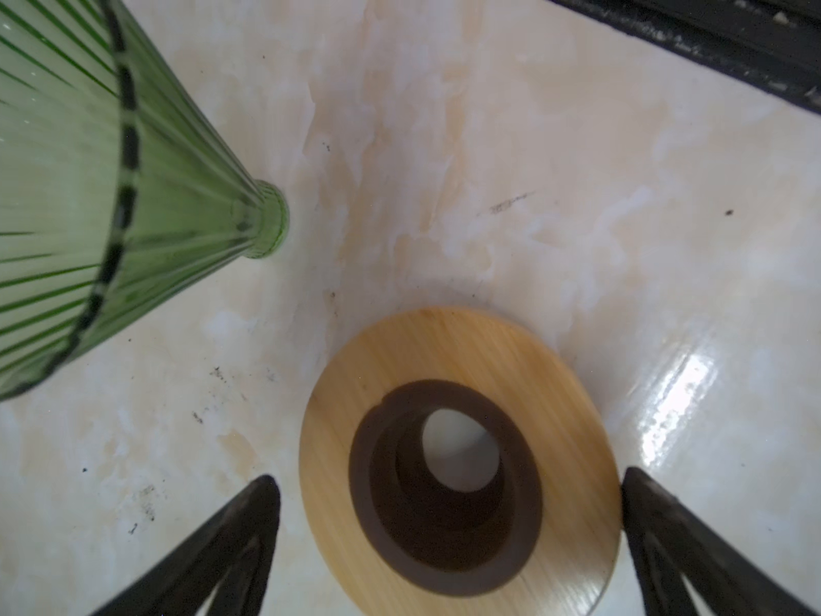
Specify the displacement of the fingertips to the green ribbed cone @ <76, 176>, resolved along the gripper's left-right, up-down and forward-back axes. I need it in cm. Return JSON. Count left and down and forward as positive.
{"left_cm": 11.5, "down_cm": -6.9, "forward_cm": 5.2}

